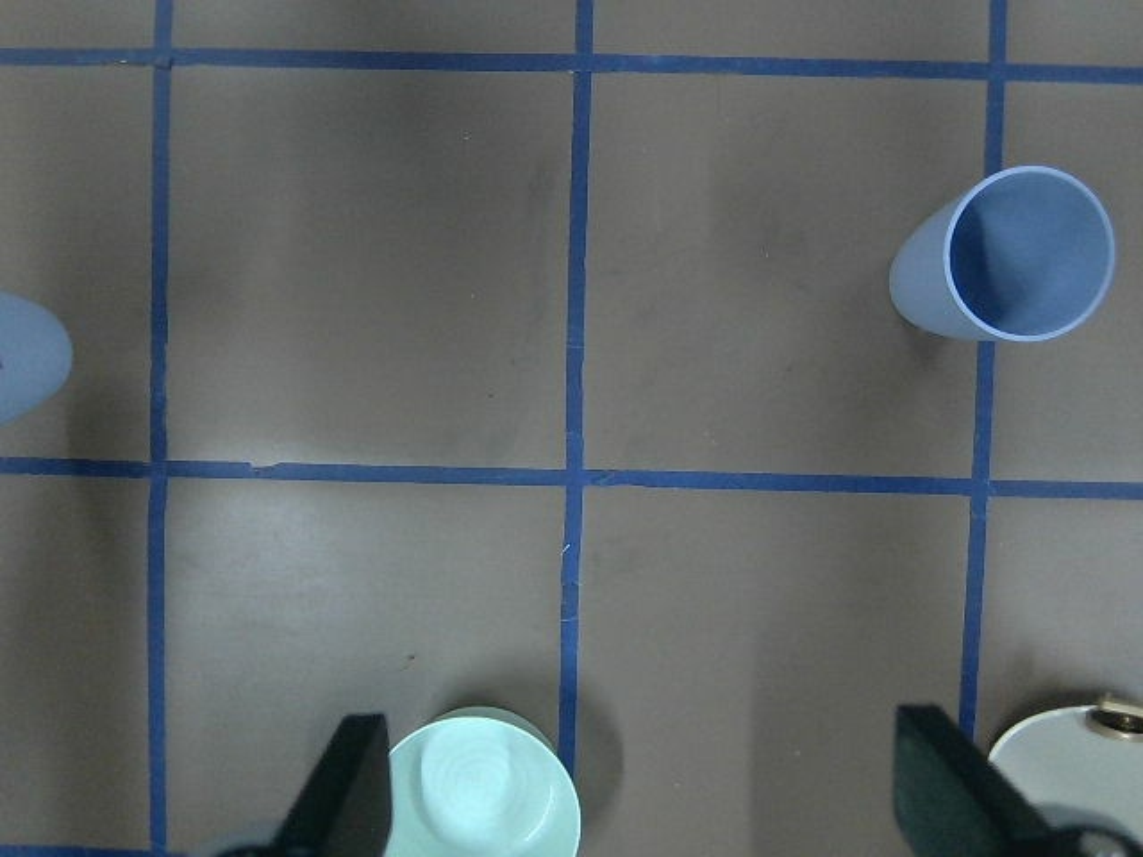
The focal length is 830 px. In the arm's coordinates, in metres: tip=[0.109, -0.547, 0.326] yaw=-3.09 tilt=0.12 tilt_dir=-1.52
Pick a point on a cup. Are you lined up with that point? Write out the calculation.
Cup: pixel (1013, 263)
Going straight down, the gripper lands at: (602, 535)
Gap right in the picture ≈ 0.225 m
Gap up in the picture ≈ 0.147 m
Picture right, in the arm's axes = (cos(yaw), sin(yaw)) = (cos(-3.09), sin(-3.09)) = (-0.999, -0.052)
Picture up, in the arm's axes = (-sin(yaw), cos(yaw)) = (0.052, -0.999)
Move = gap right × picture right + gap up × picture up = 0.225 × (-0.999, -0.052) + 0.147 × (0.052, -0.999) = (-0.217, -0.159) m
Goal = tip + move = (0.109, -0.547) + (-0.217, -0.159) = (-0.108, -0.706) m
Length of the move = √((-0.217)² + (-0.159)²) = 0.269 m
Lined up (within 0.02 m)? 0.269 ≥ 0.02, so no
